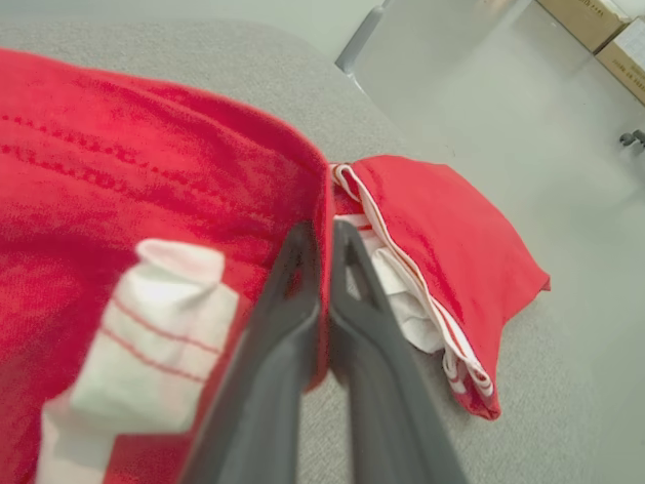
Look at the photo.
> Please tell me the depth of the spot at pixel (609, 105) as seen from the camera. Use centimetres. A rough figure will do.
255 centimetres
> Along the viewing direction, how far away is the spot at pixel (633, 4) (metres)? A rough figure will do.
2.92 metres
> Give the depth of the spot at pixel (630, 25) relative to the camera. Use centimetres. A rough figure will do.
278 centimetres
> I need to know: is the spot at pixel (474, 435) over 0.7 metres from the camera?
nope
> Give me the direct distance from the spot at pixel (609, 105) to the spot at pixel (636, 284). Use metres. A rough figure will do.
1.46 metres
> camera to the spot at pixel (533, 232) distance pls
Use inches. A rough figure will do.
54 inches
